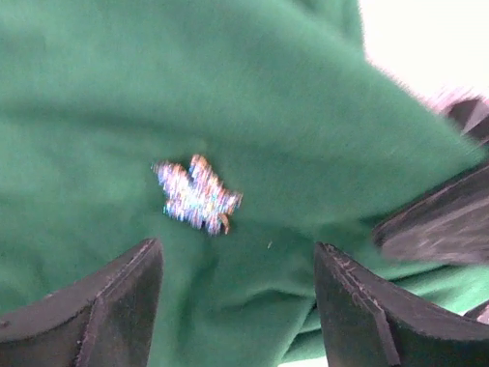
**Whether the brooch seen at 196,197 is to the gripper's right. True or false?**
False

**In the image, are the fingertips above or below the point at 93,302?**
Above

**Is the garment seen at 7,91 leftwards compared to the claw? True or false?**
True

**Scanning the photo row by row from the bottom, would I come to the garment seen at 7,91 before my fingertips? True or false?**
False

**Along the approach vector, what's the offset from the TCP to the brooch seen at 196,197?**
About 0.045 m

